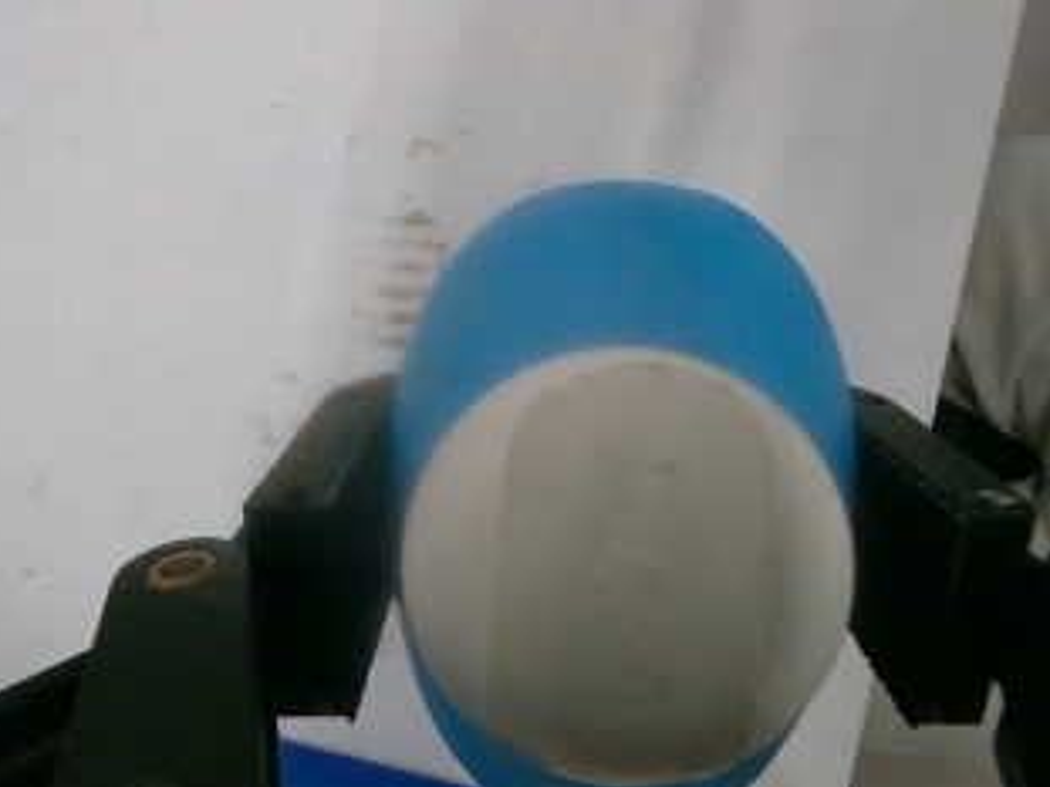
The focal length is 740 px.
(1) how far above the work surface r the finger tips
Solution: 217 mm
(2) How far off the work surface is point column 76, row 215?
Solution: 0 mm
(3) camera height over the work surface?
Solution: 330 mm
